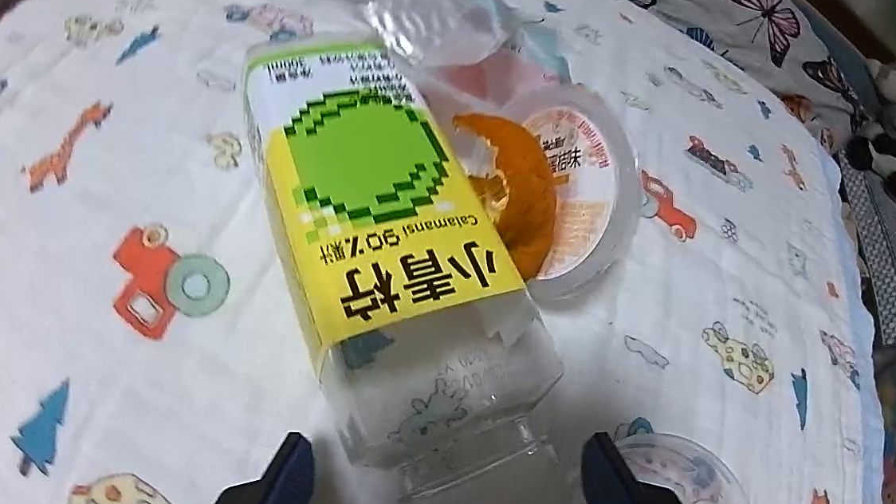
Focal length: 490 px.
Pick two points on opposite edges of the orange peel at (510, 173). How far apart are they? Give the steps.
True size ≈ 4.5 cm
Edge pixels: (484, 114), (547, 255)
Apparent size = √((547 - 484)² + (255 - 114)²) = 154 px
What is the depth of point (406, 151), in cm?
12.6
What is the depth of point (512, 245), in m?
0.13
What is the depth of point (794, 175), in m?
0.30
